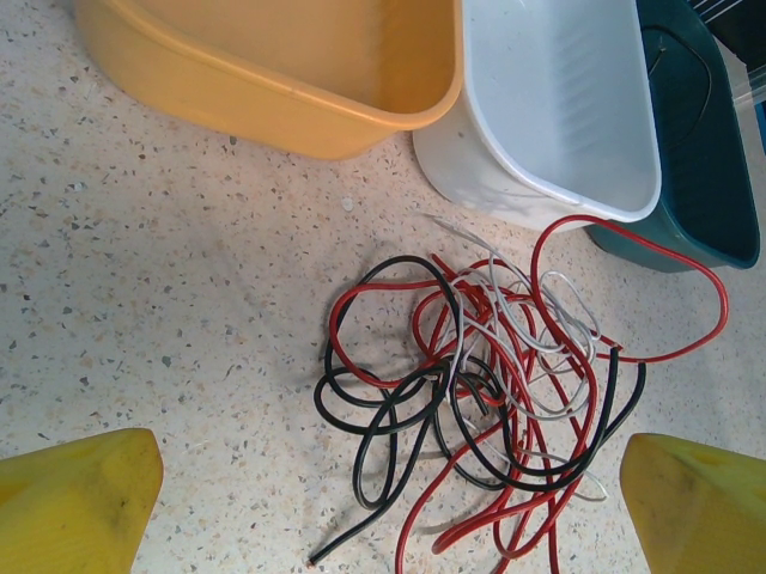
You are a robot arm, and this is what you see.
<question>To bring the dark teal bin at 703,220 to the orange bin at 228,56, is the motion to the right or to the left in the image? Return JSON.</question>
<answer>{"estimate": "left"}</answer>
<question>Looking at the dark teal bin at 703,220, would the orange bin at 228,56 have to come closer to the camera or go farther from it to end up there? Return JSON.</question>
<answer>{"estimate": "farther"}</answer>
<question>To put the dark teal bin at 703,220 at the orange bin at 228,56, which way in the frame must it move? Answer with up or down. Return JSON.</question>
<answer>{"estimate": "up"}</answer>
